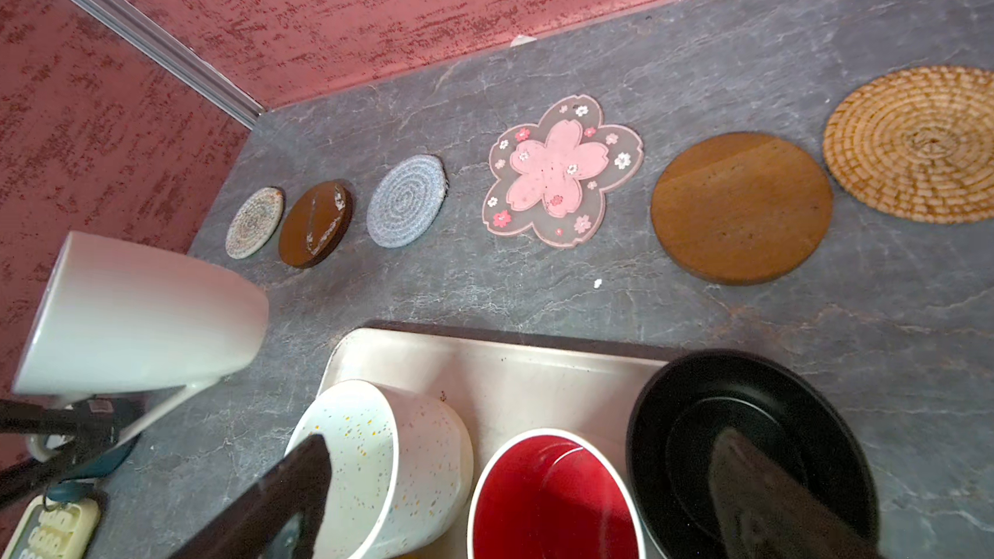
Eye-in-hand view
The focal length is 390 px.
relative position of the red-lined cup at (554,527) wrt fingertips in gripper coords
[inches] Round it. Reply in plain English. Answer: For the jaws to reach the red-lined cup at (554,527), they need to travel 1 in right, 6 in down and 3 in forward.
Determine, in the wrist camera frame, whether the TCP must shift up or down to point straight at the beige woven coaster at (947,144). Reply in plain English. Answer: In this camera frame, the fingers aim at the beige woven coaster at (947,144) once they move up.
How far off are the gripper fingertips from the tray at (512,389)? [inches] Round it. Reply in plain English. Answer: Distance from the claw tips to the tray at (512,389) is estimated at 8 in.
How far is it from the fingertips to the speckled cup at (396,438)? [inches] Round it. Reply in plain English. Answer: From the fingertips, the distance to the speckled cup at (396,438) comes to 6 in.
I need to line up with the beige woven coaster at (947,144). How far sideways? [inches] Round it. Reply in plain English. Answer: For the fingers to line up with the beige woven coaster at (947,144), the hand should shift 10 in right.
